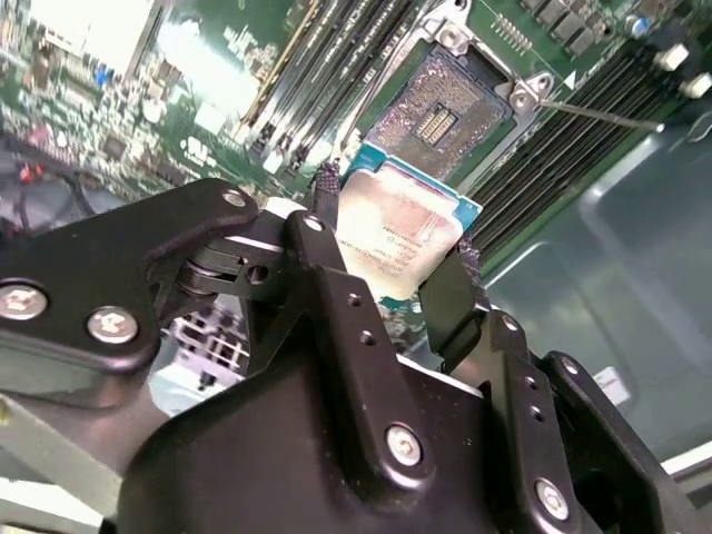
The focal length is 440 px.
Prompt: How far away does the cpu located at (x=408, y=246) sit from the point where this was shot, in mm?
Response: roughly 149 mm

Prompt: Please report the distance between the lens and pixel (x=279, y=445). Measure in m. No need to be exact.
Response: roughly 0.06 m

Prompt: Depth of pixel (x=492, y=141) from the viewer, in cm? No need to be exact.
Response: roughly 23 cm

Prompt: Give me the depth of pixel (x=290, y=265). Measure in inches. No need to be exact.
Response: roughly 4 in

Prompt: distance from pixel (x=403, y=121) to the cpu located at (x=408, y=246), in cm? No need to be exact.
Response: roughly 10 cm

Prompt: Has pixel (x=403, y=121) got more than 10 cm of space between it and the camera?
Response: yes

